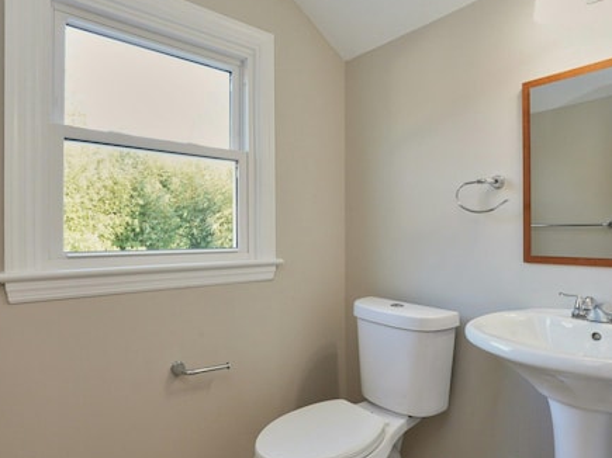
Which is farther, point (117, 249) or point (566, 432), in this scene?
point (117, 249)

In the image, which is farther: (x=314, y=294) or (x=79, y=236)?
(x=314, y=294)

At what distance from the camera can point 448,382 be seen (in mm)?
1461

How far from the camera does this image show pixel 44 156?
1203 mm

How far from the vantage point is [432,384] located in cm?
143

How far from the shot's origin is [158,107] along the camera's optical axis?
1490mm

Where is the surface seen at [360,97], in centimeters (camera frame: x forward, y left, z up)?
(192, -28, 66)

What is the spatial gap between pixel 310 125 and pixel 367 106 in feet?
1.00

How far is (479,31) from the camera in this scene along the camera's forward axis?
4.78ft

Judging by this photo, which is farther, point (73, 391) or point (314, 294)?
point (314, 294)

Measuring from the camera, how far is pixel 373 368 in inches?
60.3

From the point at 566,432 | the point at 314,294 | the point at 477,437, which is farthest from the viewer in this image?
the point at 314,294

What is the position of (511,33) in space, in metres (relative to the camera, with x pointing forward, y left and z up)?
(1.37, -0.75, 0.71)

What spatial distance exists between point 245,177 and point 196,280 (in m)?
0.48

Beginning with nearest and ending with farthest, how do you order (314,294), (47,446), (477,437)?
(47,446), (477,437), (314,294)

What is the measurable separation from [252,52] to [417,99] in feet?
2.43

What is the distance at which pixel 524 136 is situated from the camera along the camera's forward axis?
1325 mm

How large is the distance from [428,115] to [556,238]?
707 mm

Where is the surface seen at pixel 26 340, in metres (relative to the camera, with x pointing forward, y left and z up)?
(1.16, 0.83, -0.33)

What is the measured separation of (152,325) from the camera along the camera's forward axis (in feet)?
4.53

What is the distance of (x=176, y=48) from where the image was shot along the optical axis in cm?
151

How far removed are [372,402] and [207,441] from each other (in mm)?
675

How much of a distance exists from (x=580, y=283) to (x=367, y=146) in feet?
3.49
